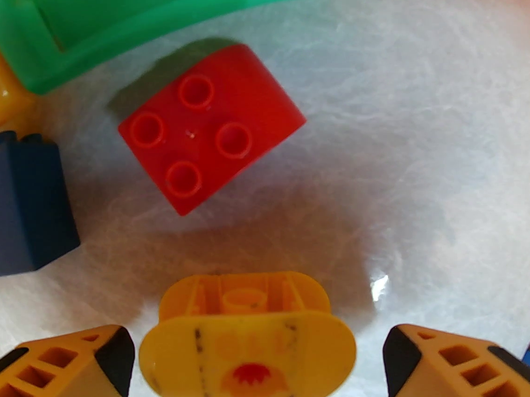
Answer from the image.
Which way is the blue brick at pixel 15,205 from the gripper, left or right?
left
